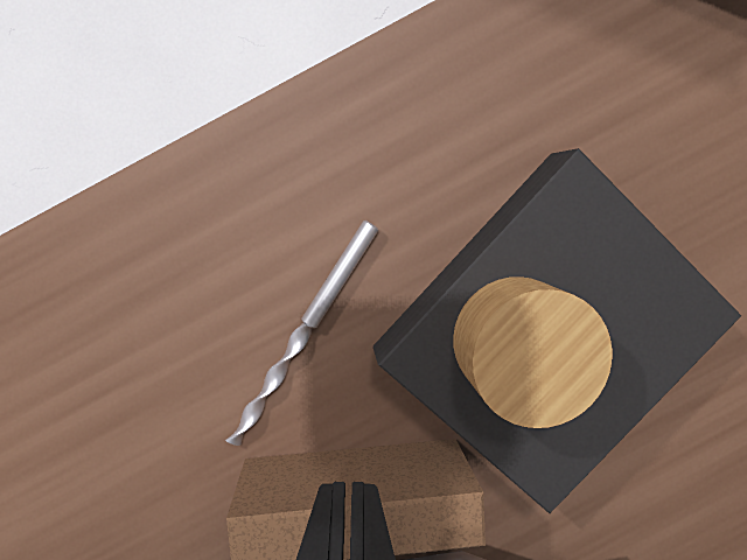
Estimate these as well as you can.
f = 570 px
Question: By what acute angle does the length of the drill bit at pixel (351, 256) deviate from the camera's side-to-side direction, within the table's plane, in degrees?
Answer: 57°

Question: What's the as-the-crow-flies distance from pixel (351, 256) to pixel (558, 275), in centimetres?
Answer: 4.9 centimeters

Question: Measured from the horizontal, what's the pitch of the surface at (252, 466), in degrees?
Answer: 90°

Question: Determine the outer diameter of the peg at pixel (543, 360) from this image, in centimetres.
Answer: 2.9 centimeters

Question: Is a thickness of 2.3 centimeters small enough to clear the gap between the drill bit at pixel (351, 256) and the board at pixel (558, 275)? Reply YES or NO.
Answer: NO

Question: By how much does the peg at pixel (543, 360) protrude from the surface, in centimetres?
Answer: 1.8 centimeters

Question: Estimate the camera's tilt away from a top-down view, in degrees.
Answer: 10°

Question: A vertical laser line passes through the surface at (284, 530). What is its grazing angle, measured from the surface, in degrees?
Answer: 90°

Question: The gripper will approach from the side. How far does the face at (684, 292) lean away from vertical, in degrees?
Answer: 90°

